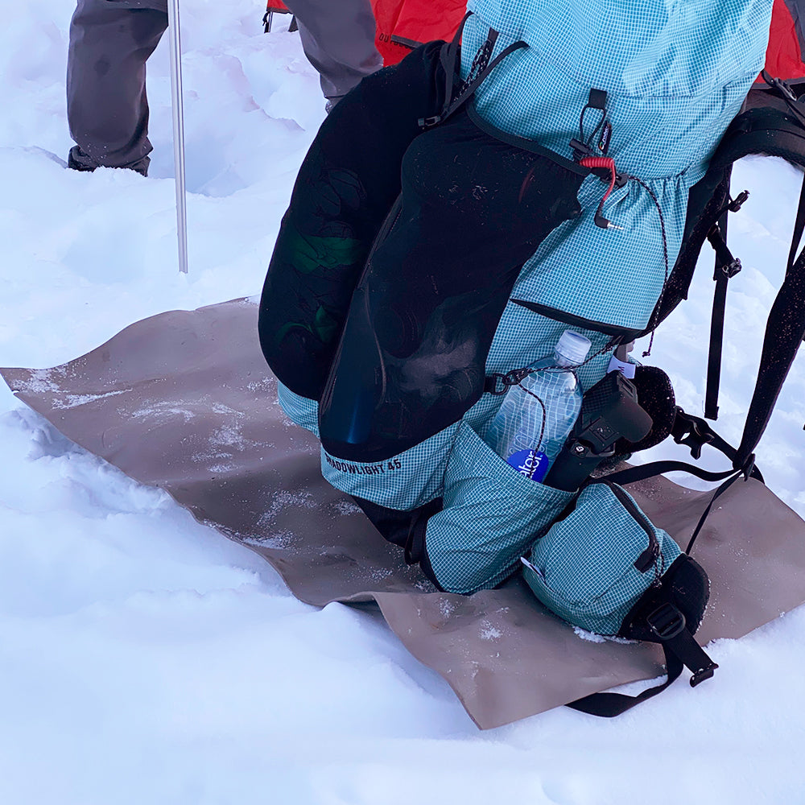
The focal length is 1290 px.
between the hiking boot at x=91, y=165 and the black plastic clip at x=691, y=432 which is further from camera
the hiking boot
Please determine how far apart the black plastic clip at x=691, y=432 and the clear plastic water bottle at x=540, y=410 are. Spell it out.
twenty-one centimetres
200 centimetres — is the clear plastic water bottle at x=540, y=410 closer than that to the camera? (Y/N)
Y
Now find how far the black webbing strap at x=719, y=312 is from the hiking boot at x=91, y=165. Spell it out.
one hundred eighteen centimetres
